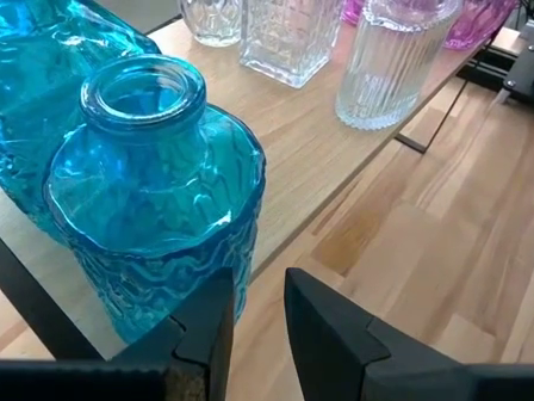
> Which of the big teal vase located at column 153, row 189 or the ribbed pink vase located at column 477, row 19 has the larger y coordinate if y increases downward in the image?
the big teal vase
> Which way should the gripper drift, left or right, to bump into the big teal vase located at column 153, row 189?
left
> If the photo were cut vertically halfway between the big teal vase located at column 153, row 189 and the ribbed pink vase located at column 477, row 19, would the big teal vase located at column 153, row 189 be on the left or right piece?
left
> Is there more horizontal room between the ribbed pink vase located at column 477, row 19 and the right edge of the photo than between it and the left edge?
no
